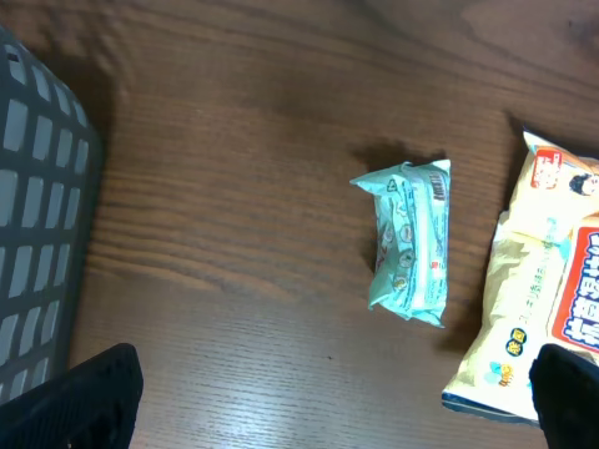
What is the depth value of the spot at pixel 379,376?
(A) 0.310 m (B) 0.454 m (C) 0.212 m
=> A
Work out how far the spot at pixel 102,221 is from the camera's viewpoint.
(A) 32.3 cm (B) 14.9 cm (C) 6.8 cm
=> A
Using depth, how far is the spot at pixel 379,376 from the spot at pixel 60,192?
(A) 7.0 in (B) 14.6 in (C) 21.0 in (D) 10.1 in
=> D
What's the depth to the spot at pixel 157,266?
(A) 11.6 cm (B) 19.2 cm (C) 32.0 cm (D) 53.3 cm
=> C
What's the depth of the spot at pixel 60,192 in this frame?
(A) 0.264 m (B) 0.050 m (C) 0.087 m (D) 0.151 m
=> A
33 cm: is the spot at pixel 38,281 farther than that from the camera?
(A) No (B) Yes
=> A
